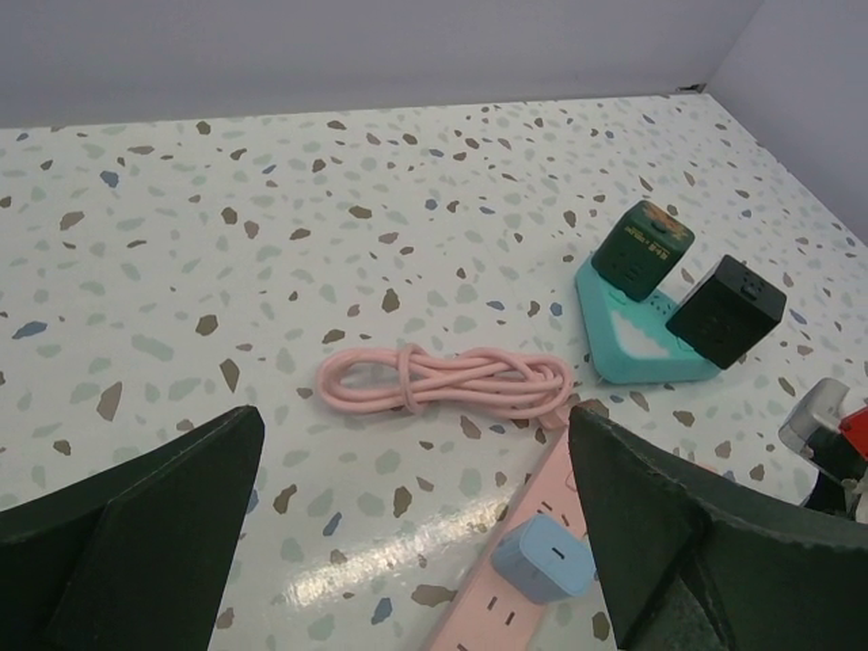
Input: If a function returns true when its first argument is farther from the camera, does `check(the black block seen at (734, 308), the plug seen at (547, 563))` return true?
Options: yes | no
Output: yes
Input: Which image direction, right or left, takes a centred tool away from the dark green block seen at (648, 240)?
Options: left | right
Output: left
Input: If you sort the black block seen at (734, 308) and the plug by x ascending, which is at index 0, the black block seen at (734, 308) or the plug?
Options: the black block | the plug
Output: the plug
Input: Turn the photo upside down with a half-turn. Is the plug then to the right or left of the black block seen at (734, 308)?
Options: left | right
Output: right
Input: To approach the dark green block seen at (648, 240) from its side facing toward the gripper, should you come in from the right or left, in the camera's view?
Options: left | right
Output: left
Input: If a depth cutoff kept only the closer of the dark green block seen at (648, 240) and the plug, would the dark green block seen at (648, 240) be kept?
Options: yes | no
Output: no
